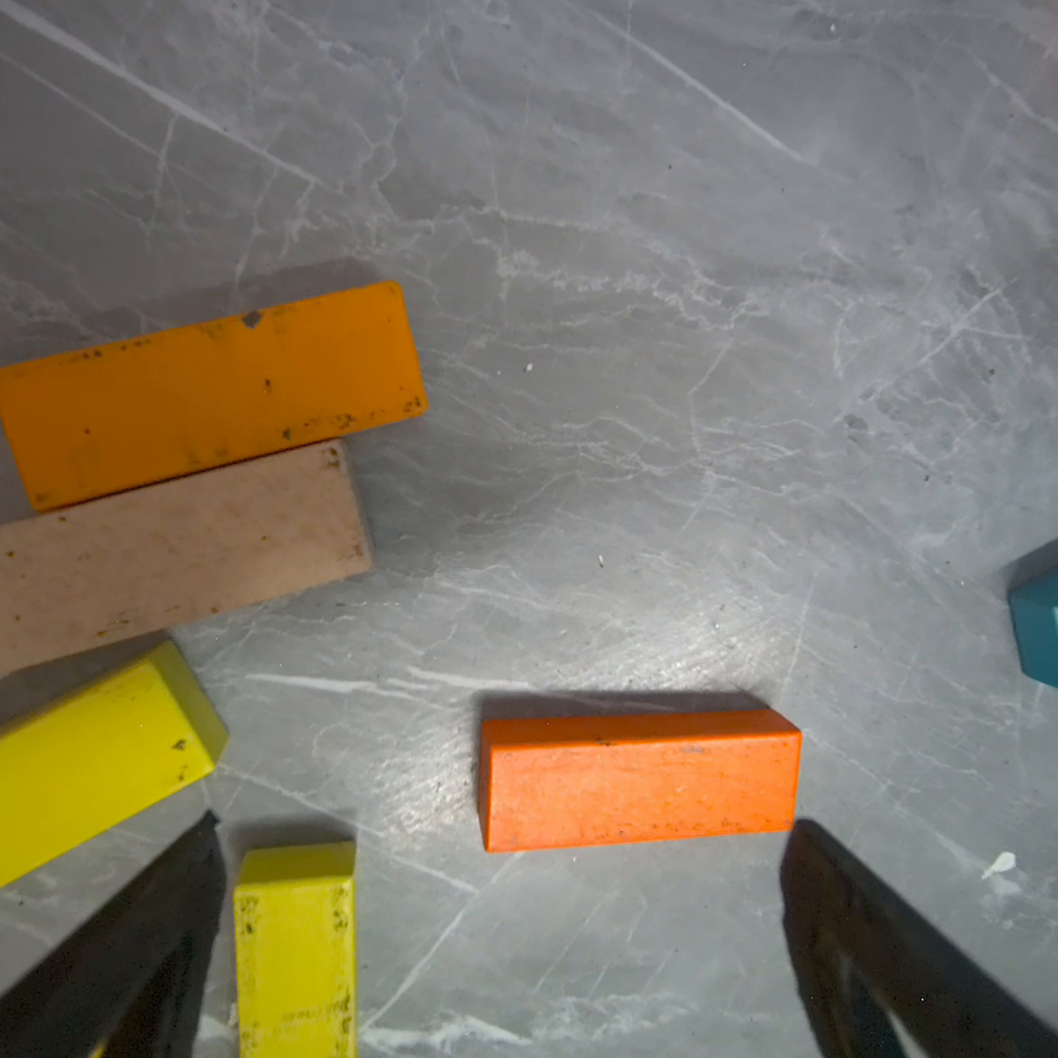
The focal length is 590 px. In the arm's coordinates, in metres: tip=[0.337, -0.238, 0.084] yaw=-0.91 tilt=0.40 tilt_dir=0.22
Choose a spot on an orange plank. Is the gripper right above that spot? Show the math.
Orange plank: pixel (582, 780)
Where the gripper would land: (466, 692)
Error right in the image ≈ 0.029 m
Error up in the image ≈ -0.020 m
Image right, in the arm's axes = (cos(yaw), sin(yaw)) = (cos(-0.91), sin(-0.91)) = (0.614, -0.790)
Image up, in the arm's axes = (-sin(yaw), cos(yaw)) = (0.790, 0.614)
Move = error right × image right + error up × image up = 0.029 × (0.614, -0.790) + (-0.020) × (0.790, 0.614) = (0.002, -0.035) m
Goal = tip + move = (0.337, -0.238) + (0.002, -0.035) = (0.339, -0.273) m
Distance to move = √(0.002² + (-0.035)²) = 0.035 m
Lined up (within 0.02 m)? 0.035 ≥ 0.02, so no
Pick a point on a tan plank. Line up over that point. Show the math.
Tan plank: pixel (159, 556)
Where the gripper would land: (466, 692)
Error right in the image ≈ -0.068 m
Error up in the image ≈ 0.039 m
Image right, in the arm's axes = (cos(yaw), sin(yaw)) = (cos(-0.91), sin(-0.91)) = (0.614, -0.790)
Image up, in the arm's axes = (-sin(yaw), cos(yaw)) = (0.790, 0.614)
Move = error right × image right + error up × image up = -0.068 × (0.614, -0.790) + 0.039 × (0.790, 0.614) = (-0.011, 0.078) m
Goal = tip + move = (0.337, -0.238) + (-0.011, 0.078) = (0.326, -0.160) m
Distance to move = √((-0.011)² + 0.078²) = 0.079 m
Lined up to begin with (within 0.02 m)? 0.079 ≥ 0.02, so no
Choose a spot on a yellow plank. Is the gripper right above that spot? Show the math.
Yellow plank: pixel (294, 897)
Where the gripper would land: (466, 692)
Error right in the image ≈ -0.043 m
Error up in the image ≈ -0.041 m
Image right, in the arm's axes = (cos(yaw), sin(yaw)) = (cos(-0.91), sin(-0.91)) = (0.614, -0.790)
Image up, in the arm's axes = (-sin(yaw), cos(yaw)) = (0.790, 0.614)
Move = error right × image right + error up × image up = -0.043 × (0.614, -0.790) + (-0.041) × (0.790, 0.614) = (-0.059, 0.009) m
Goal = tip + move = (0.337, -0.238) + (-0.059, 0.009) = (0.278, -0.229) m
Distance to move = √((-0.059)² + 0.009²) = 0.060 m
Lined up (within 0.02 m)? 0.060 ≥ 0.02, so no
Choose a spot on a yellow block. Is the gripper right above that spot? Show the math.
Yellow block: pixel (29, 791)
Where the gripper would land: (466, 692)
Error right in the image ≈ -0.099 m
Error up in the image ≈ -0.009 m
Image right, in the arm's axes = (cos(yaw), sin(yaw)) = (cos(-0.91), sin(-0.91)) = (0.614, -0.790)
Image up, in the arm's axes = (-sin(yaw), cos(yaw)) = (0.790, 0.614)
Move = error right × image right + error up × image up = -0.099 × (0.614, -0.790) + (-0.009) × (0.790, 0.614) = (-0.068, 0.073) m
Goal = tip + move = (0.337, -0.238) + (-0.068, 0.073) = (0.269, -0.165) m
Distance to move = √((-0.068)² + 0.073²) = 0.100 m
Lined up (within 0.02 m)? 0.100 ≥ 0.02, so no
